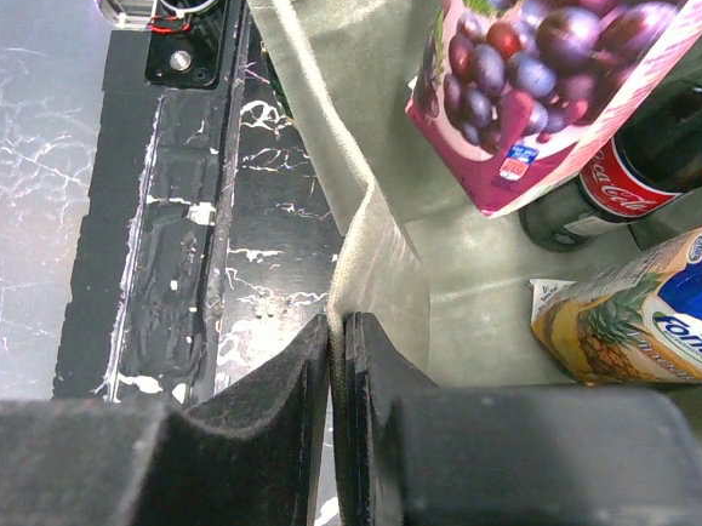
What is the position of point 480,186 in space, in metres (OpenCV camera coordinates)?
(0.058, -0.035, 0.213)

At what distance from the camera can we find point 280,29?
16.4cm

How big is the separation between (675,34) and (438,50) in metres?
0.090

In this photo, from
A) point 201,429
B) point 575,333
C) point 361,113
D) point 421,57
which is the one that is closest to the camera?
point 201,429

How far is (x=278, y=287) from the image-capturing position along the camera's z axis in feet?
1.389

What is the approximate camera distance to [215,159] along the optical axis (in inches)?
17.67

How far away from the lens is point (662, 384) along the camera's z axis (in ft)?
0.948

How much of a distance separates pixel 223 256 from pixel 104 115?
18.4cm

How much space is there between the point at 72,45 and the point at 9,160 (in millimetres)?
129

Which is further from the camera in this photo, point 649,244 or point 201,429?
point 649,244

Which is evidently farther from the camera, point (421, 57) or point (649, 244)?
point (649, 244)

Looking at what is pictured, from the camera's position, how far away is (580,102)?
6.02 inches

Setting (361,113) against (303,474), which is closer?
(303,474)

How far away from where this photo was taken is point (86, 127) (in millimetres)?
461

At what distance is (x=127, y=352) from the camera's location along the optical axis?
1.388 ft

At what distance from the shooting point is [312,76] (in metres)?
0.153

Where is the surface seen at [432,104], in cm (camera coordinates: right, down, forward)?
(3.7, -7.1, 21.4)

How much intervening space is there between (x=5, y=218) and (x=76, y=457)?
0.523 m

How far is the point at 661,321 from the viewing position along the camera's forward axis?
8.90 inches

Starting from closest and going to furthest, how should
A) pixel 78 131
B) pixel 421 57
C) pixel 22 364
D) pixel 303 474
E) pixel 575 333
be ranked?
pixel 303 474
pixel 421 57
pixel 575 333
pixel 22 364
pixel 78 131

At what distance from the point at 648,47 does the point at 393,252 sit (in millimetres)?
102

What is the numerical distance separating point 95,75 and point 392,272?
429 mm

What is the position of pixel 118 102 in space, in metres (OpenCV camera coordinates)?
(-0.224, -0.154, 0.463)
